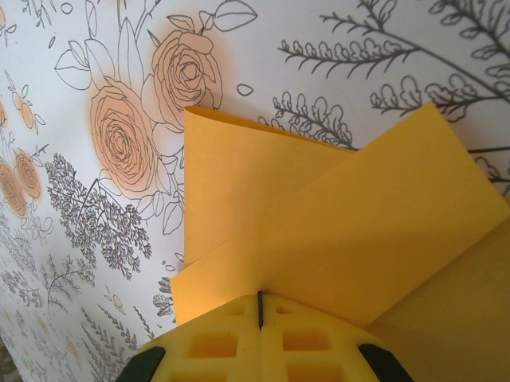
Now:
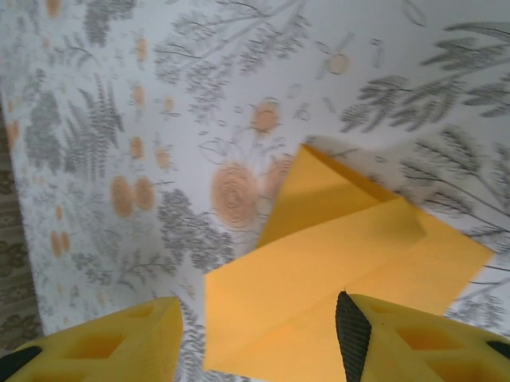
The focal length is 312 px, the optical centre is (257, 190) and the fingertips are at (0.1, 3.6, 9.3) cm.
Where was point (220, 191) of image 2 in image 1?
[102, 136]
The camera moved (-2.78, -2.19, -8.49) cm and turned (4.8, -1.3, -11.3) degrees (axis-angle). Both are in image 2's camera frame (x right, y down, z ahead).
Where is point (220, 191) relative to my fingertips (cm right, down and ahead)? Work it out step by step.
In image 1: (102, 136)
Lens distortion: small
Corrected for the turn = (102, 136) rotated by (-4.8, 1.3, 11.3) degrees = (124, 135)
Disparity in x = 124 - 220 = -96 px
Pixels from centre = 124 - 257 = -133 px
Depth = (focal length × move right - pixels from centre × move ahead) / disparity = (312 × (-2.78) - (-133) × (-8.49)) / (-96) = (-867.36 - 1129.17) / (-96) = -1996.53 / (-96) = 20.8 cm
Right of the camera = (x - centre x) × depth / focal length = (220 - 257) × 20.8 / 312 = -2.5 cm
Down from the camera = (y - centre y) × depth / focal length = (191 - 190) × 20.8 / 312 = 0.1 cm
Offset = (right, down, depth) - fingertips = (-2.5, 0.1, 20.8) - (0.1, 3.6, 9.3) = (-2.6, -3.5, 11.5) cm
Between the fingers? no
